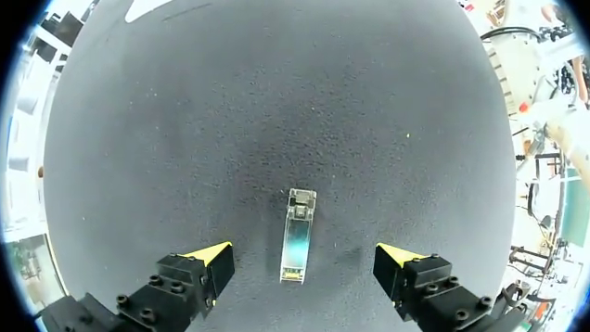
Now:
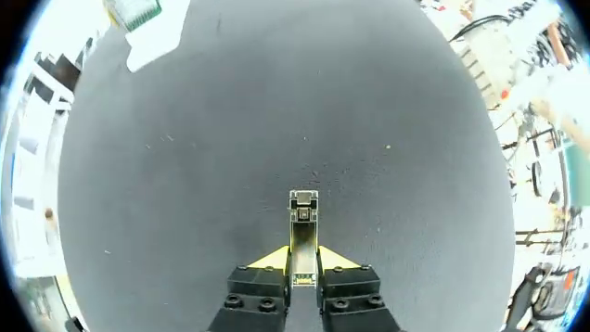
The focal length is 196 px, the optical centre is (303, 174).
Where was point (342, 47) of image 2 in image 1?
[367, 17]
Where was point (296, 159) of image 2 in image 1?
[299, 132]
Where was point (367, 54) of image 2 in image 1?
[394, 30]
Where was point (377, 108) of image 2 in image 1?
[397, 90]
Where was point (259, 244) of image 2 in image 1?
[245, 226]
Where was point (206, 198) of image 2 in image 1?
[190, 169]
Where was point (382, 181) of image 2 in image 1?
[393, 172]
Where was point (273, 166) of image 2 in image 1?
[271, 138]
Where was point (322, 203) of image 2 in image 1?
[324, 190]
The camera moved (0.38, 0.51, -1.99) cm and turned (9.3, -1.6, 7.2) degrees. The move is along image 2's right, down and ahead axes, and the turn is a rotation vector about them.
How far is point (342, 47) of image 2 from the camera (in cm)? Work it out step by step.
Match in image 1: (367, 17)
Lens distortion: too large to triangulate
Depth by eye ≈ 15.8 cm
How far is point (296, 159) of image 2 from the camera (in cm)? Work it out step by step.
Match in image 1: (299, 132)
Lens distortion: small
With the camera's turn undone = (299, 132) rotated by (-9.3, 1.6, -7.2) degrees = (301, 165)
Parallax in y = 165 - 159 = 6 px, too small to triangulate
Depth by eye ≈ 13.5 cm
